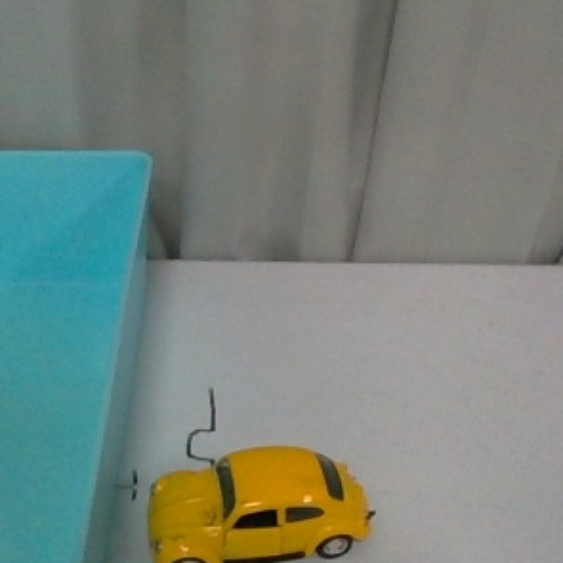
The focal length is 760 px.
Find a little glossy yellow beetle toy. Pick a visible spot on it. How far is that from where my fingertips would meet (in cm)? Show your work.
Where the fingertips would meet: pixel (283, 366), depth ≈ 10.2 cm
Little glossy yellow beetle toy: pixel (266, 504), depth ≈ 34.0 cm
Forward = object depth - fingertip depth = 34.0 - 10.2 = 23.8 cm
Right of the fingertips ≈ 1.3 cm
Down from the fingertips ≈ 11.3 cm
Total distance = sqrt(forward^2 + right^2 + down^2) = sqrt(23.8^2 + 1.3^2 + 11.3^2) = 26.4 cm
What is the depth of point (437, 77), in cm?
47.3
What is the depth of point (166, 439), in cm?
42.3
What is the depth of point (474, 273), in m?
0.56
